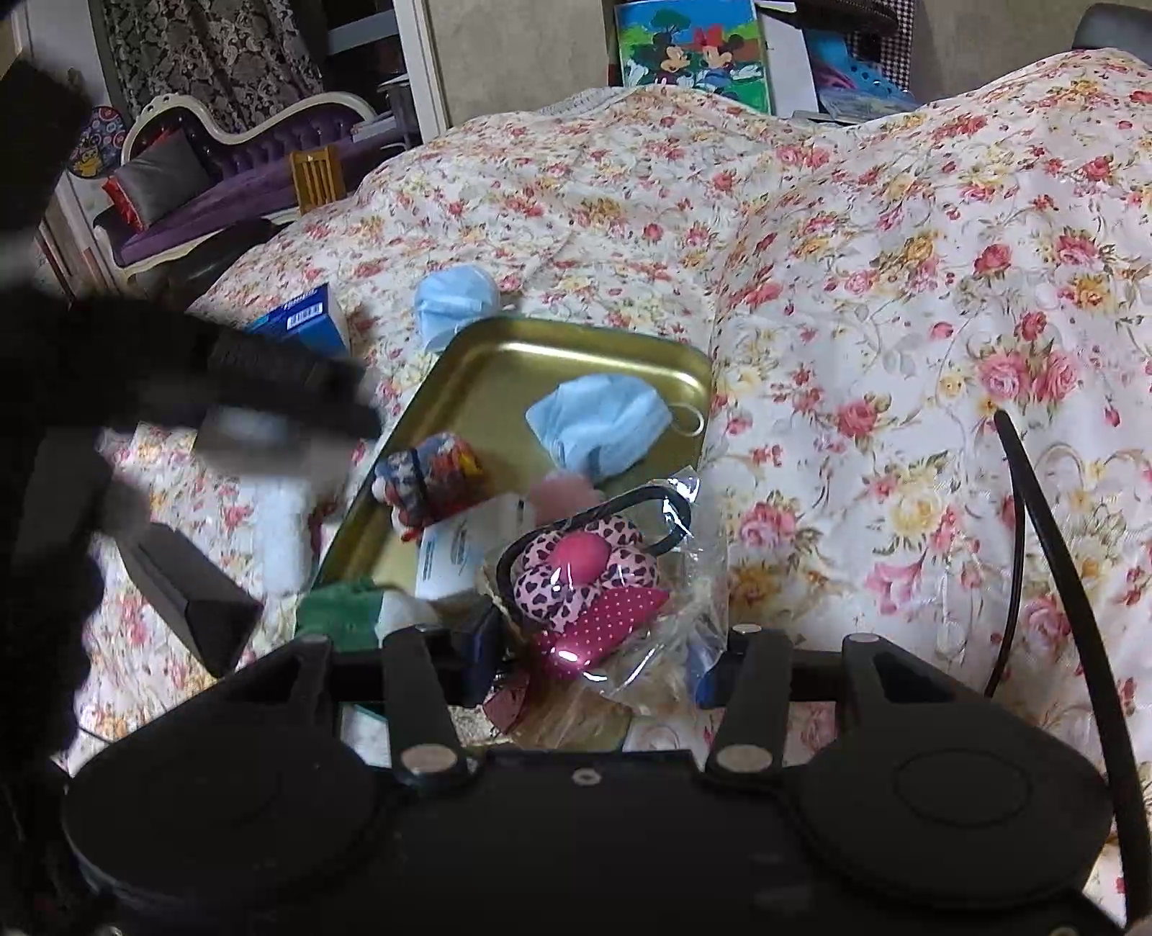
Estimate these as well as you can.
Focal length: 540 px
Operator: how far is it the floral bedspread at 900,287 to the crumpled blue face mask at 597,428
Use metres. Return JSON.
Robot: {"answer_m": 0.208}
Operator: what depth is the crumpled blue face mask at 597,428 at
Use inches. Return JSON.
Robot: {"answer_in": 13.1}
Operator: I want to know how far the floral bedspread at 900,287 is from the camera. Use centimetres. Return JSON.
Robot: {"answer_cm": 26.5}
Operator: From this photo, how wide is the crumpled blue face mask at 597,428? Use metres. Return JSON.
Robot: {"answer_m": 0.082}
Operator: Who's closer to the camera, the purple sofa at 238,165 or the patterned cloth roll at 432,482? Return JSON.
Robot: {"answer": "patterned cloth roll"}
